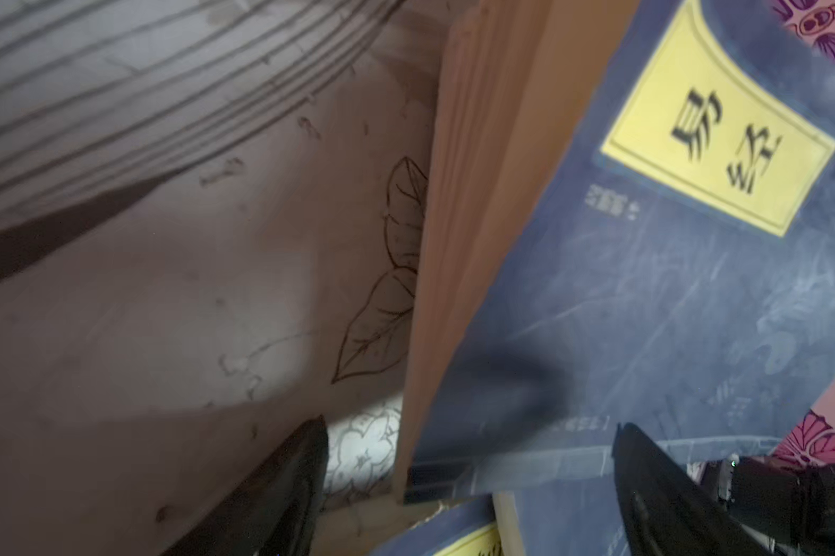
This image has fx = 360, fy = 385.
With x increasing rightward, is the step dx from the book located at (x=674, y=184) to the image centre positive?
No.
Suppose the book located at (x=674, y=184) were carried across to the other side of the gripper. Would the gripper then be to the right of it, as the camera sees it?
Yes.
